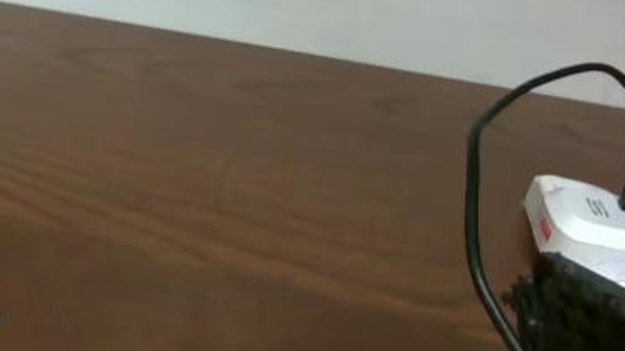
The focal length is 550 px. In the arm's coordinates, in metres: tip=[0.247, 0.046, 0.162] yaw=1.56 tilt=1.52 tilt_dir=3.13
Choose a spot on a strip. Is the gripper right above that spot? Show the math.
Strip: pixel (603, 226)
Where the gripper would land: below the image
Gap right in the image ≈ 0.216 m
Gap up in the image ≈ 0.180 m
Image right, in the arm's axes = (cos(yaw), sin(yaw)) = (cos(1.56), sin(1.56)) = (0.011, 1.000)
Image up, in the arm's axes = (-sin(yaw), cos(yaw)) = (-1.000, 0.011)
Move = gap right · image right + gap up · image up = 0.216 · (0.011, 1.000) + 0.180 · (-1.000, 0.011) = (-0.178, 0.218) m
New position = tip + move = (0.247, 0.046) + (-0.178, 0.218) = (0.069, 0.264) m
Length of the move = √((-0.178)² + 0.218²) = 0.281 m
Lined up (within 0.02 m)? 0.281 ≥ 0.02, so no
